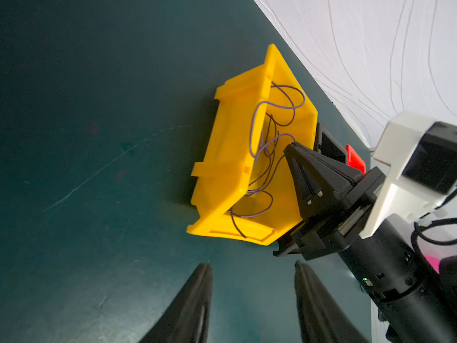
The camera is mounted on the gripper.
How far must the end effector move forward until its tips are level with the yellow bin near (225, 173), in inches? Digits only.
3.2
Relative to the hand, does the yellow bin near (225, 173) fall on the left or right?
left
